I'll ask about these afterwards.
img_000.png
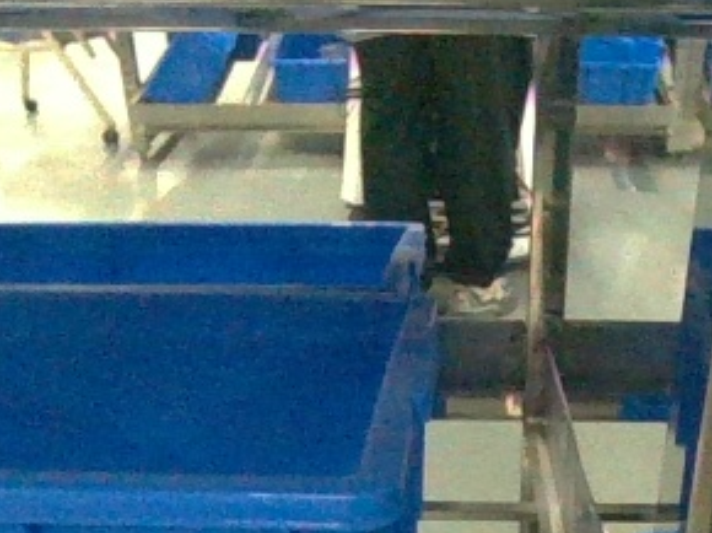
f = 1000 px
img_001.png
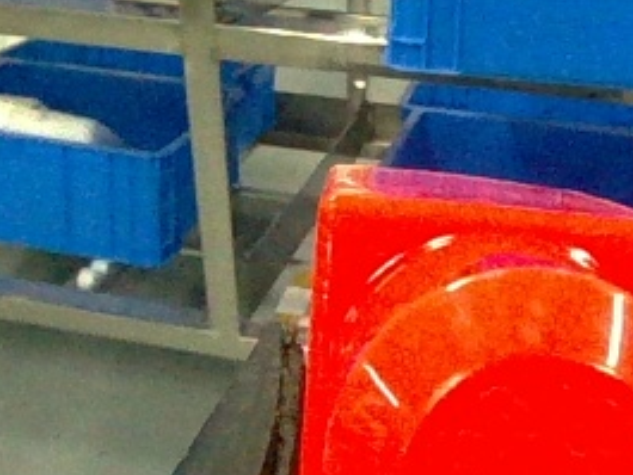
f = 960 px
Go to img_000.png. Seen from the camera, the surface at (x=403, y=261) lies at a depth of 85.7 centimetres.
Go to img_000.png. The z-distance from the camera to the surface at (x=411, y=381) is 48.5 centimetres.
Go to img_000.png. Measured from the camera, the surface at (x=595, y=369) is 106.5 centimetres away.
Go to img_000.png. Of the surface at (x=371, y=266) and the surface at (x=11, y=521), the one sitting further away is the surface at (x=371, y=266).
